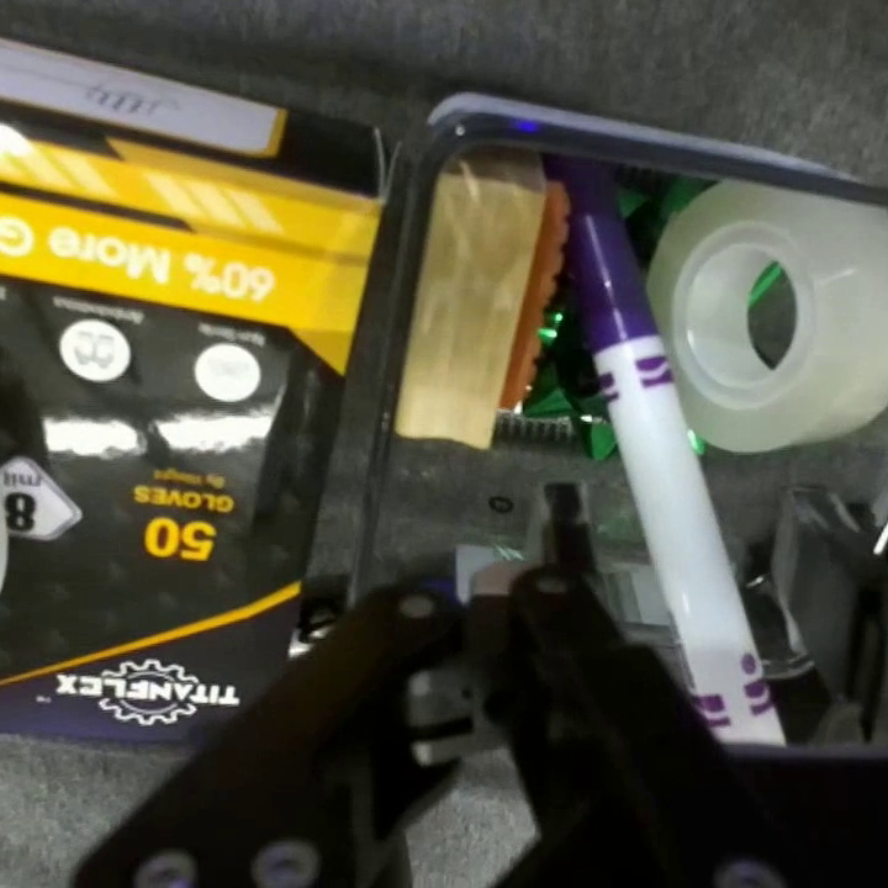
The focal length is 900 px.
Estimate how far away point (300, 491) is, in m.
0.176
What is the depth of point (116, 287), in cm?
15.0
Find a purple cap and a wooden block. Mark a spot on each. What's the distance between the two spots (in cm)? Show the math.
Purple cap: pixel (607, 271), depth ≈ 18.3 cm
Wooden block: pixel (470, 295), depth ≈ 16.3 cm
Gap in the image plane ≈ 2.8 cm
Depth gap = 18.3 − 16.3 = 2.0 cm
Total distance = √(gap in the image plane² + depth gap²) = √(2.8² + 2.0²) = 3.4 cm
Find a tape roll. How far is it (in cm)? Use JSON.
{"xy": [792, 313], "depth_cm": 17.8}
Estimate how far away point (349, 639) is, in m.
0.111
